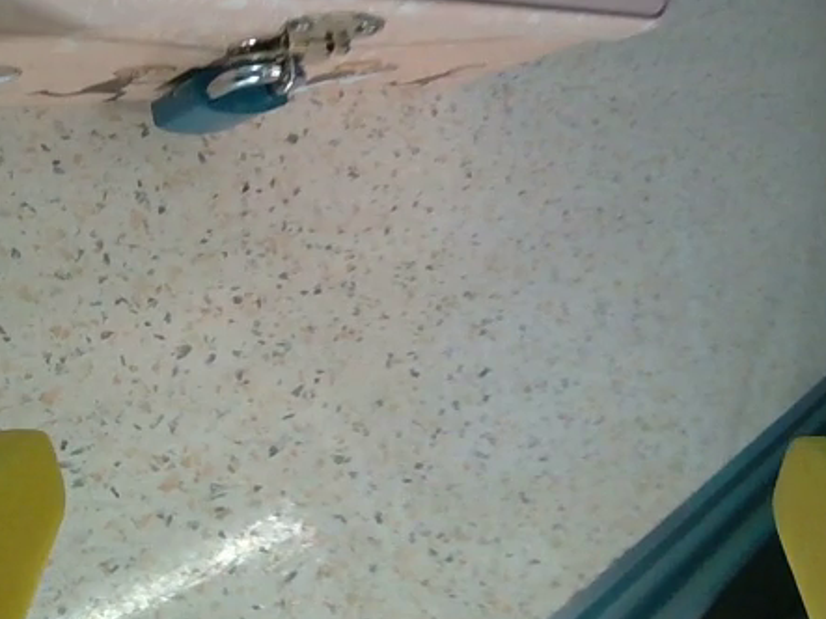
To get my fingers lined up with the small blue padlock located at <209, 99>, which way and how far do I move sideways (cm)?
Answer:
left: 4.7 cm
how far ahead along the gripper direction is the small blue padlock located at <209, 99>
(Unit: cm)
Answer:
8.6 cm
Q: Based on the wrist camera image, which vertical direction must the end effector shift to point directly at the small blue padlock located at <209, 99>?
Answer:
up
